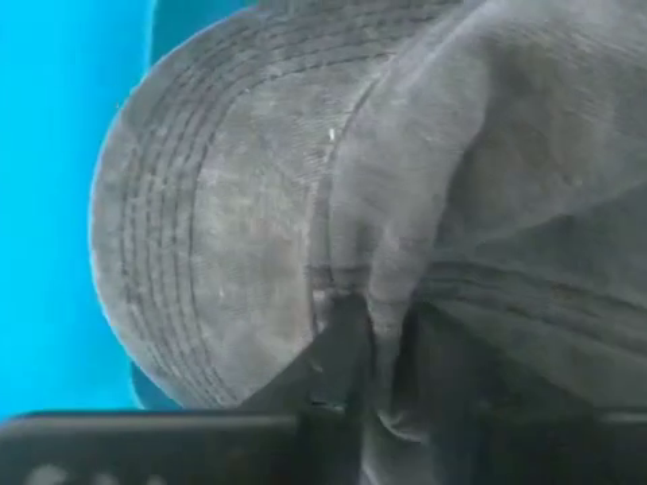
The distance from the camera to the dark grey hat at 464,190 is 10.0 cm.
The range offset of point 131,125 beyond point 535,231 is 2.1 cm.
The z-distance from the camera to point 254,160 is 11.5 cm.
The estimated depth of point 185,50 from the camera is 12.2 cm.
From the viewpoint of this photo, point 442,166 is 9.5 cm away.
